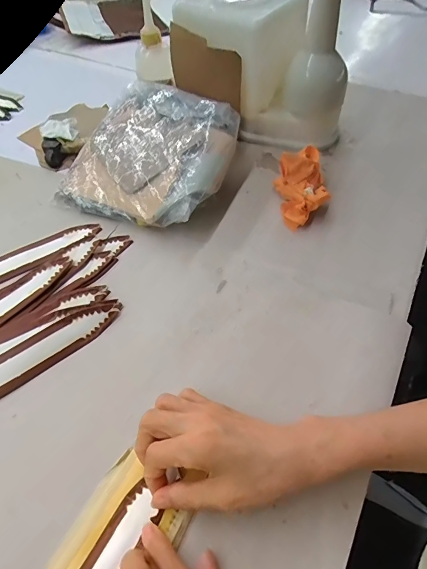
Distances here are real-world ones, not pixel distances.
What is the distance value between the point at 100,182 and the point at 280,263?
0.261 m

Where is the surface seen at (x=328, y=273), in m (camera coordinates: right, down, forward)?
(0.128, -0.012, 0.423)

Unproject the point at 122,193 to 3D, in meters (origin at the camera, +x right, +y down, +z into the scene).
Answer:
(-0.119, -0.119, 0.499)

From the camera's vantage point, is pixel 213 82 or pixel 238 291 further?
pixel 213 82

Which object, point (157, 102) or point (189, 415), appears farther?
point (157, 102)

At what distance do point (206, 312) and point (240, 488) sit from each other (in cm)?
19.0

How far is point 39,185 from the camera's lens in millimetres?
562

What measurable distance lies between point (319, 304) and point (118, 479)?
9.98 inches

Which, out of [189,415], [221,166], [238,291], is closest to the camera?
[189,415]

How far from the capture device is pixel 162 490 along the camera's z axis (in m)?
0.286

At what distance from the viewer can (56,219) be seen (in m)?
0.516

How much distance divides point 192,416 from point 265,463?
0.064 metres

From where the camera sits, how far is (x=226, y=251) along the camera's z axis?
462 mm

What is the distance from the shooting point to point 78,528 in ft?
0.964

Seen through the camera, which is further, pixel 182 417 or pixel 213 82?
pixel 213 82

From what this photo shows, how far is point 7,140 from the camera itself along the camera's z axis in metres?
0.633

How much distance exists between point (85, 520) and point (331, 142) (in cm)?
55.8

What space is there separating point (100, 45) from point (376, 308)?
2.733 ft

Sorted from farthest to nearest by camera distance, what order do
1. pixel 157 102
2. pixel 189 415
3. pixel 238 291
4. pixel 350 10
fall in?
pixel 350 10 > pixel 157 102 > pixel 238 291 > pixel 189 415

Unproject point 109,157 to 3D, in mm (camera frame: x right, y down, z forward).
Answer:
(-144, -177, 530)

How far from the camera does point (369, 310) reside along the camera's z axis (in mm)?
387

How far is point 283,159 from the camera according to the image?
474mm

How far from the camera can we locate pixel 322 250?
456mm
